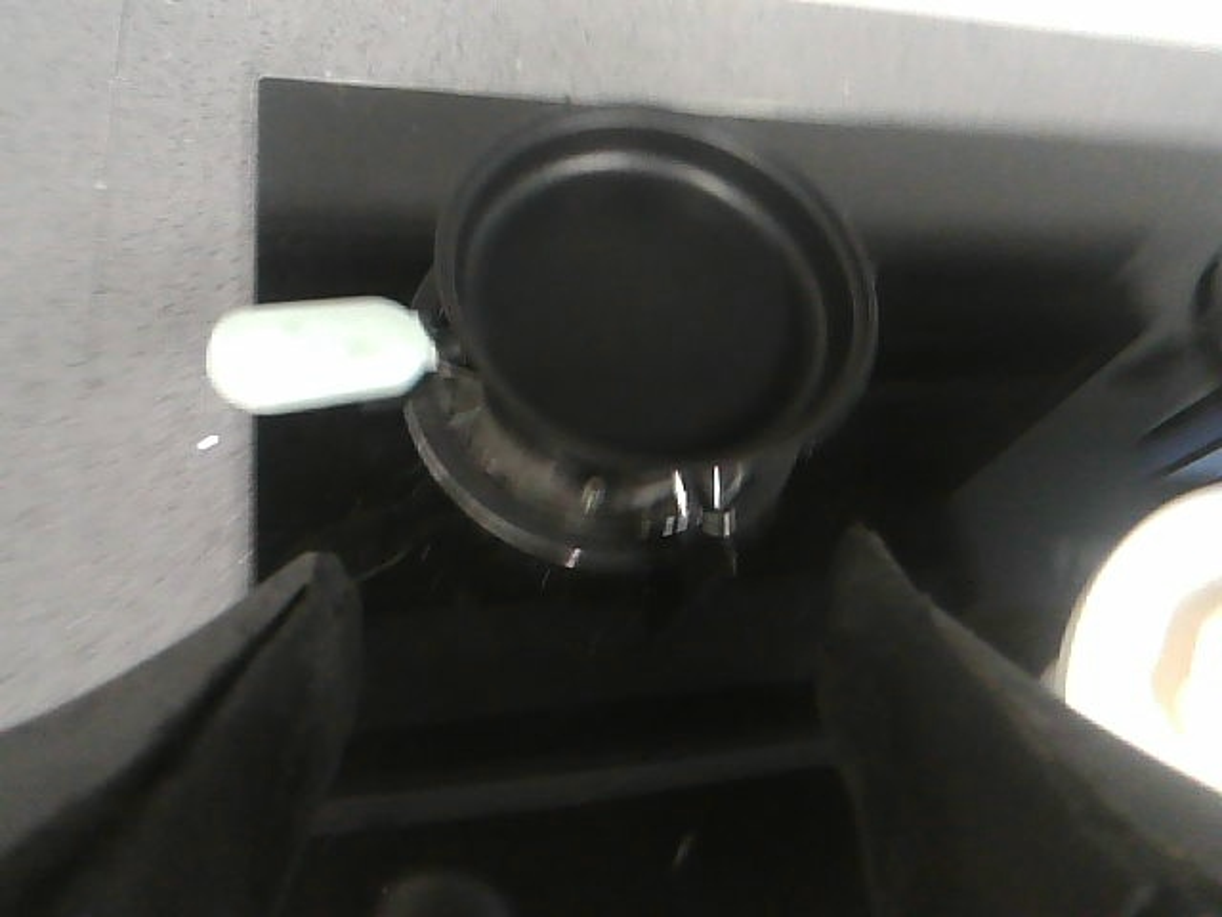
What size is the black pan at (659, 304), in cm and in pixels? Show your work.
Real span ≈ 16.2 cm
Edge pixels: (445, 309), (864, 261)
Span in the image = √((864 - 445)² + (309 - 261)²) = 422 px
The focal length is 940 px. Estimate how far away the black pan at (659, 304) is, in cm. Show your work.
Depth = focal length × real span / span in the image = 940 × 16.2 / 422 = 36.1 cm
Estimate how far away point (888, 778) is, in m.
0.098
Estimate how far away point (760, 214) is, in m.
0.377
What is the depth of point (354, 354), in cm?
31.5
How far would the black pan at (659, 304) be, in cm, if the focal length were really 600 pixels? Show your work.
Depth = focal length × real span / span in the image = 600 × 16.2 / 422 = 23.0 cm
